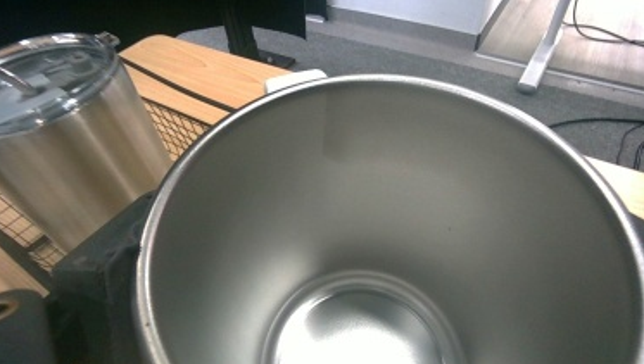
The distance between the lens and pixel <639, 9> is 1.8 metres.
The depth of pixel <97, 42> is 0.2 metres.
Pixel <563, 125> and pixel <451, 62> are 0.5 metres apart.
Depth-wise, of pixel <197, 207> and pixel <330, 47>, the nearer is pixel <197, 207>.
From pixel <197, 207> to pixel <330, 47> it is 1.9 metres.
The scene depth at pixel <451, 62> is 1.7 metres.
